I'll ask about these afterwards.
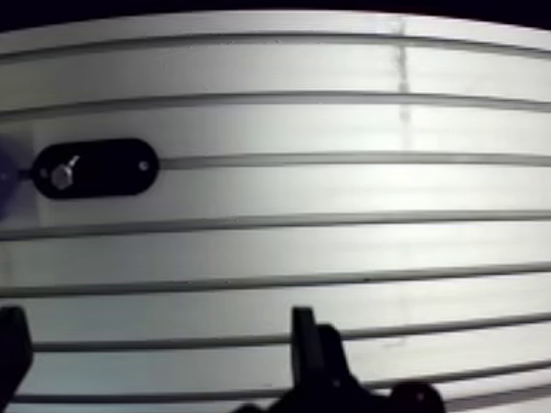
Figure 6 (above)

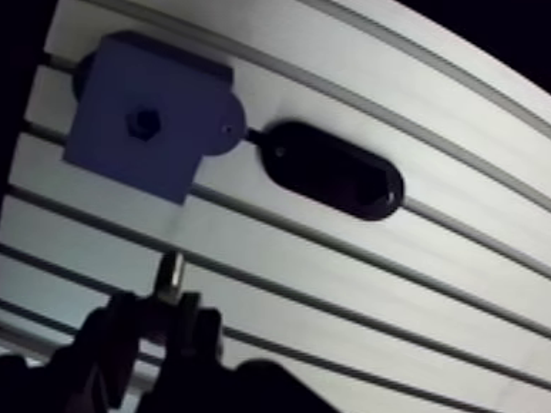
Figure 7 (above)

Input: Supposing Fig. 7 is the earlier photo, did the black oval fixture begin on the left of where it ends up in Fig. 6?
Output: no
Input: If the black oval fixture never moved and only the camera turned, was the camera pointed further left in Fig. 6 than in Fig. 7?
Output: no
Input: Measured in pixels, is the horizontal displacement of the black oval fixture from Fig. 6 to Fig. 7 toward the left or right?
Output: right
